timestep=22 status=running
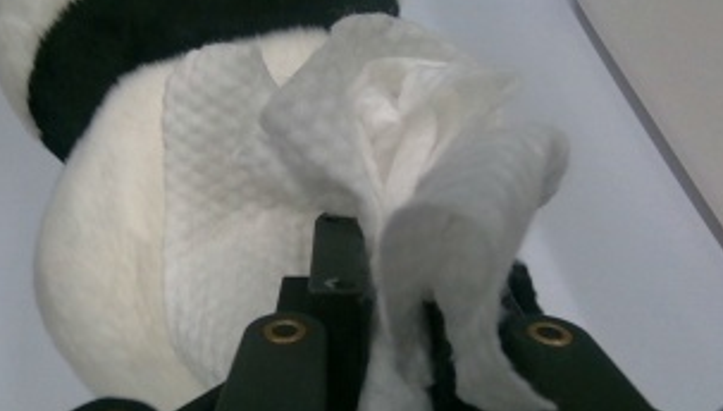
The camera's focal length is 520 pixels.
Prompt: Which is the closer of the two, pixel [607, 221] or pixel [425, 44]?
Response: Pixel [425, 44].

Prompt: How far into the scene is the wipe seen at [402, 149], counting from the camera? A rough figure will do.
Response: 0.09 meters.

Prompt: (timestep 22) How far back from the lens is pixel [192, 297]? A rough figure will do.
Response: 0.10 meters.

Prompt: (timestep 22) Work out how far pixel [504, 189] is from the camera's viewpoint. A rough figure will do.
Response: 0.08 meters.

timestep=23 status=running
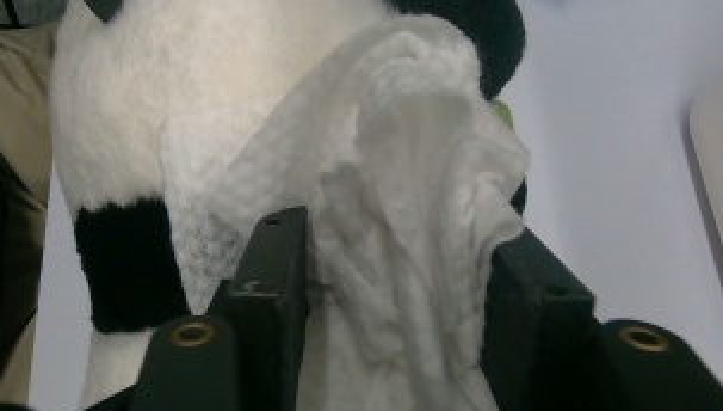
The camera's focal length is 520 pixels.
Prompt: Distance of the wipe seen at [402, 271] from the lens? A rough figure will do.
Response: 0.09 meters.

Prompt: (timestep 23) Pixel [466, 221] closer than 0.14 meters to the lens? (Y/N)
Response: Y.

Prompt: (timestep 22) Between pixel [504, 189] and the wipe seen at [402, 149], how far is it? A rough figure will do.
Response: 0.02 meters.

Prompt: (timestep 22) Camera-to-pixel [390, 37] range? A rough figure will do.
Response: 0.11 meters.

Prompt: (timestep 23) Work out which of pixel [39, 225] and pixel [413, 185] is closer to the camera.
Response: Pixel [413, 185].

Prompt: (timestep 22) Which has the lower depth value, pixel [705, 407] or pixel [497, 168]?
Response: Pixel [497, 168].

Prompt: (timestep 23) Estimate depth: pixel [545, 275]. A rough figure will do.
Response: 0.07 meters.

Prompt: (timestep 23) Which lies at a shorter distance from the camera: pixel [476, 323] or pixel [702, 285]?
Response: Pixel [476, 323].

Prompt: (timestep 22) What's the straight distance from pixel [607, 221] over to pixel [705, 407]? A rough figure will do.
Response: 0.09 meters.

